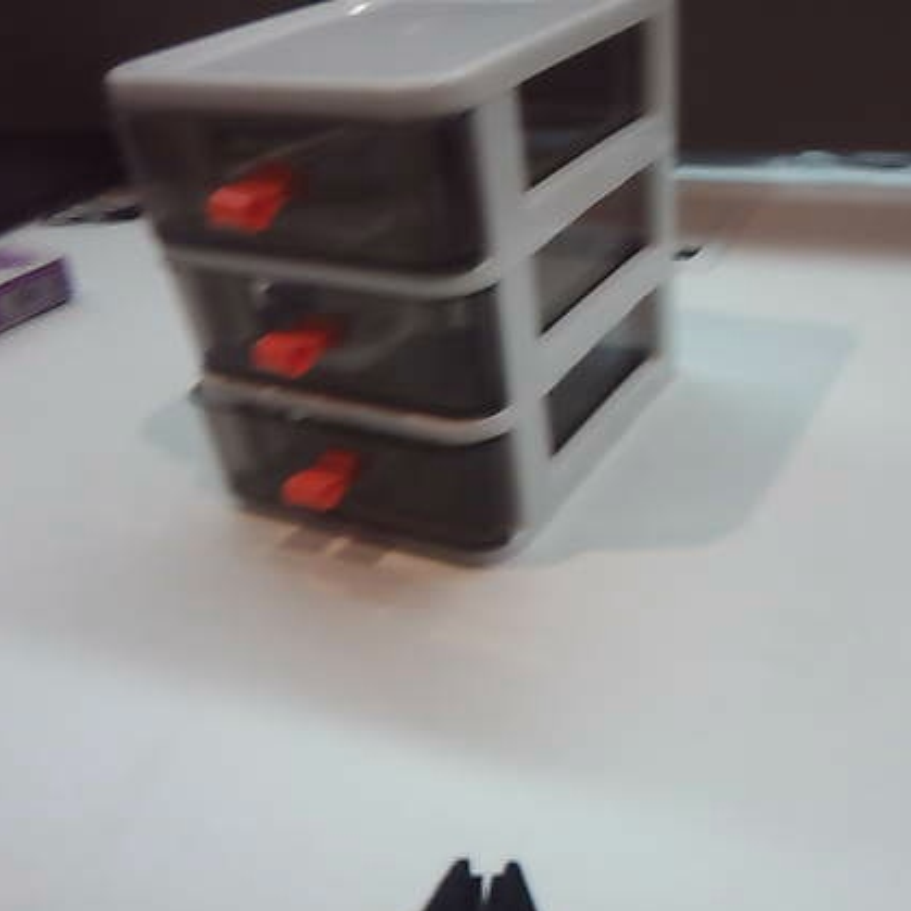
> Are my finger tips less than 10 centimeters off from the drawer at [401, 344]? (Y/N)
N.
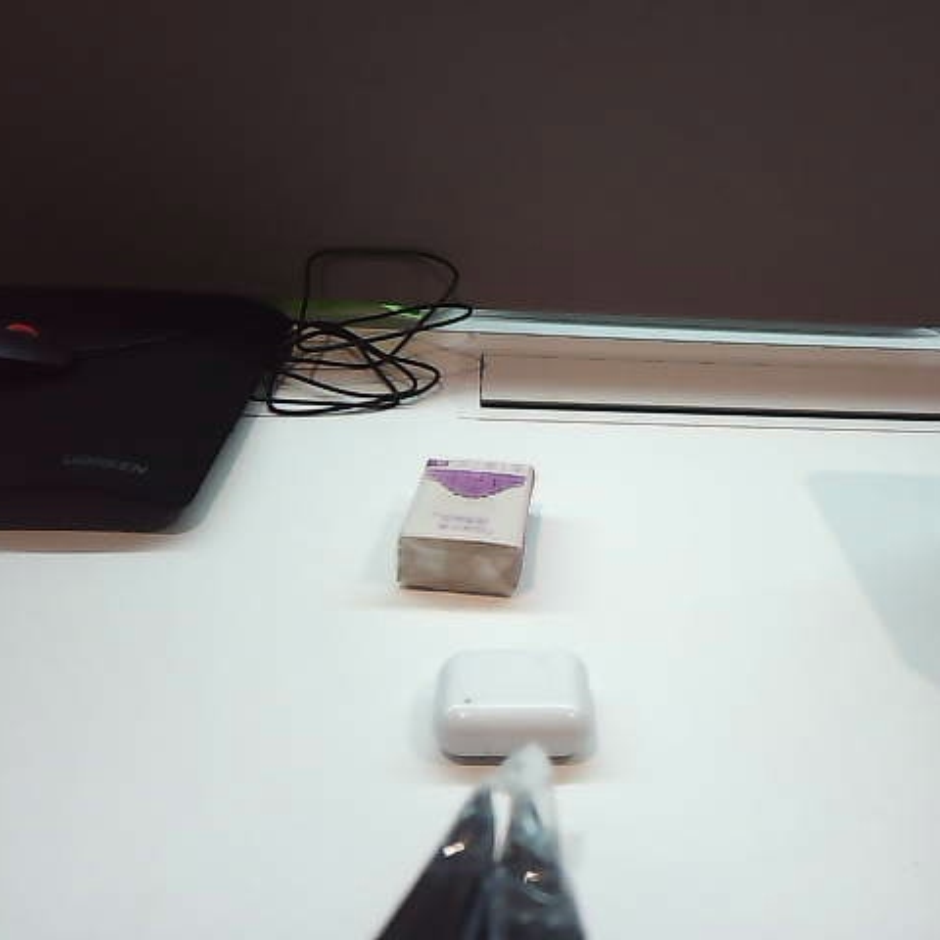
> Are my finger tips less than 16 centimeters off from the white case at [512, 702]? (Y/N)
N.
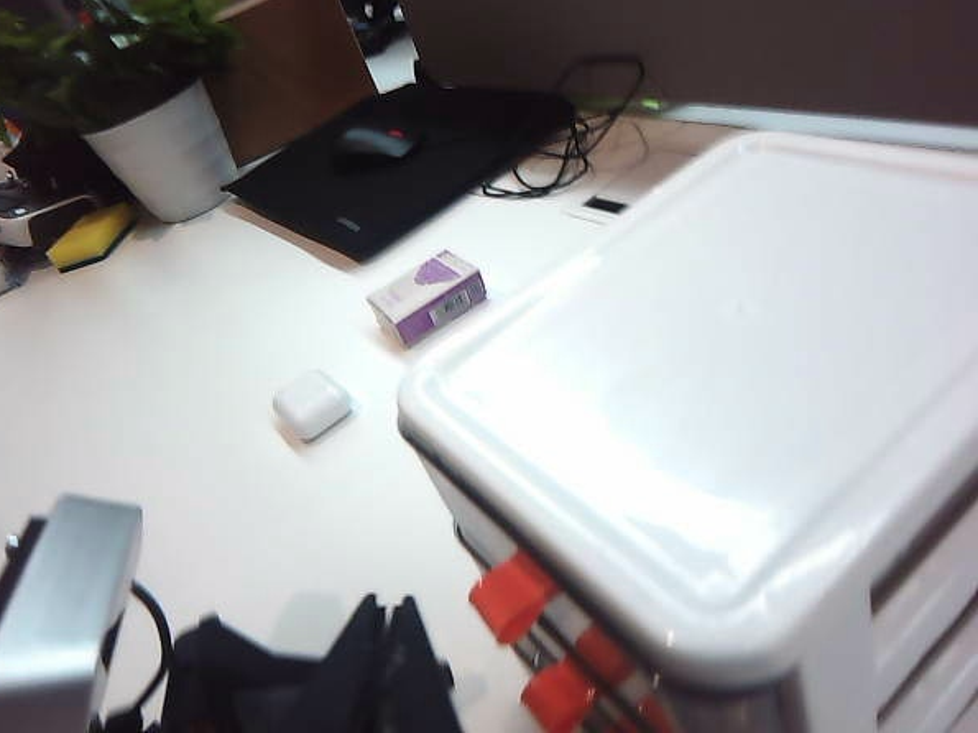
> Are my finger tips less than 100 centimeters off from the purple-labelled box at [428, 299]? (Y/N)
Y.
